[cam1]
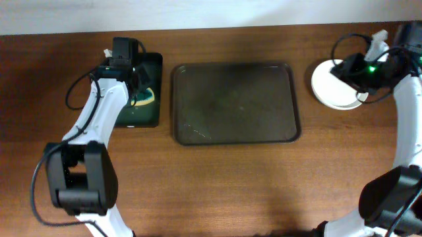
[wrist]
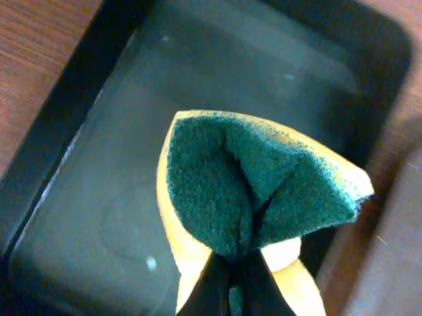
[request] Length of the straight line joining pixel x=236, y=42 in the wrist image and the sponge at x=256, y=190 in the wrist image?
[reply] Just about 15.2 cm.
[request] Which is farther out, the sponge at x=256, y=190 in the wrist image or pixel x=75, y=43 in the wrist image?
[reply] Pixel x=75, y=43 in the wrist image, it's more distant.
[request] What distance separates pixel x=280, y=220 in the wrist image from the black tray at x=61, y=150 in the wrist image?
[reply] roughly 16.7 cm
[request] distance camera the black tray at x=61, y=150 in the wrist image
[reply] It's roughly 20.1 cm from the lens.
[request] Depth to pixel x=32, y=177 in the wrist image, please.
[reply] Somewhere near 18.7 cm.
